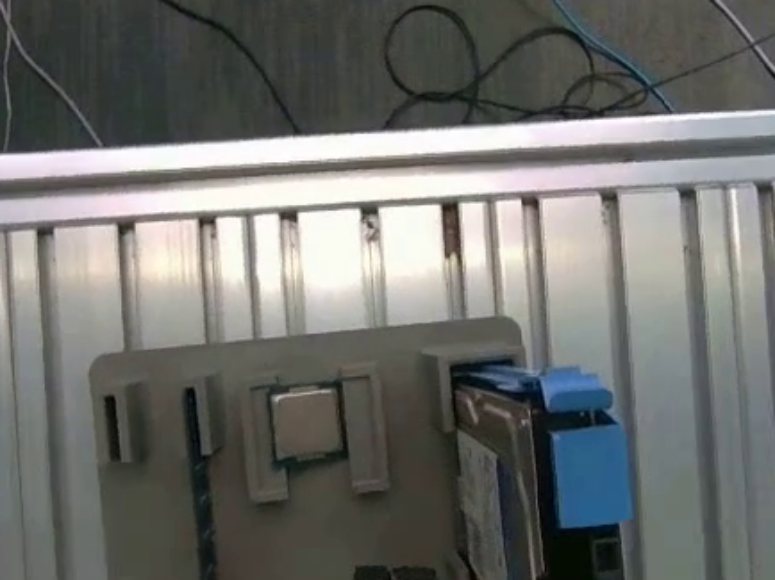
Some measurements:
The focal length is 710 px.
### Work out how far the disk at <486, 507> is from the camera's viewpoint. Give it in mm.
Approximately 258 mm.

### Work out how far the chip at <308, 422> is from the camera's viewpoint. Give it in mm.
Approximately 328 mm.

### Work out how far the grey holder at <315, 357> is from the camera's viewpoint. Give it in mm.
Approximately 337 mm.

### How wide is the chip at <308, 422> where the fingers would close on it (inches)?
It's about 1.3 in across.

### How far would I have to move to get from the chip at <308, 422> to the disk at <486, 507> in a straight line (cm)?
That's roughly 10.0 cm.

